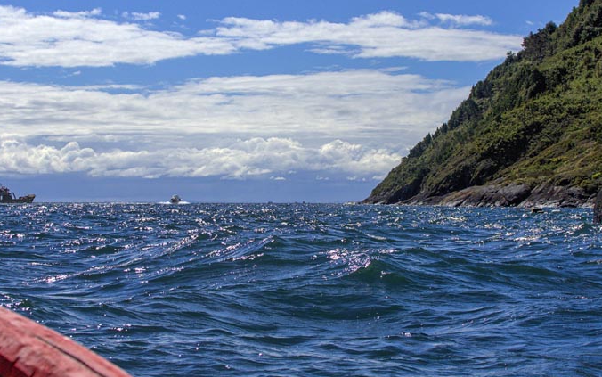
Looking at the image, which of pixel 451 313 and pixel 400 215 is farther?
pixel 400 215

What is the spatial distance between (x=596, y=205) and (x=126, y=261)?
25.6 metres

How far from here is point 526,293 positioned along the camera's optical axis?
11905 millimetres

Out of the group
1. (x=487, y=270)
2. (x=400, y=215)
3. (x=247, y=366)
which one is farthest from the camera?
(x=400, y=215)

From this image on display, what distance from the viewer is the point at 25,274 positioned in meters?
13.7

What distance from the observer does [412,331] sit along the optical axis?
29.1 ft

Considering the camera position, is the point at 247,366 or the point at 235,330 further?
the point at 235,330

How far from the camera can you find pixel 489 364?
23.9 feet

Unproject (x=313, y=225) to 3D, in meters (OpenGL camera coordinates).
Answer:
(0.53, -1.66, -33.41)

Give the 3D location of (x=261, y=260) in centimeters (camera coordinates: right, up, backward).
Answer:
(-83, -150, -1522)

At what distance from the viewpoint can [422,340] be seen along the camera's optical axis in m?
8.41

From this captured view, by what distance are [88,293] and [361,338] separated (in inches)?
197

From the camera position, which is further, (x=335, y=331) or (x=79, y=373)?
(x=335, y=331)

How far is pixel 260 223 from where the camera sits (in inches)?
1471

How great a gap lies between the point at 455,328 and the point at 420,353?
157cm

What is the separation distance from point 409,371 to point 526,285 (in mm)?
6405

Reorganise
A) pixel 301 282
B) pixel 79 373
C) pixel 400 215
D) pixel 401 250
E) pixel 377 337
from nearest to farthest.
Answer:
pixel 79 373 → pixel 377 337 → pixel 301 282 → pixel 401 250 → pixel 400 215

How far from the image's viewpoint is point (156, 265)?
50.3ft

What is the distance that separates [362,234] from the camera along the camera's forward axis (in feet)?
82.7

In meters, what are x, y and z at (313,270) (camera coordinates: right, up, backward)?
(0.24, -1.55, -13.93)

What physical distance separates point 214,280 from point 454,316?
183 inches

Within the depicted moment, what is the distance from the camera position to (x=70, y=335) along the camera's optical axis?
810 centimetres

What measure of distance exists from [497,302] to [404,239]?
1330cm
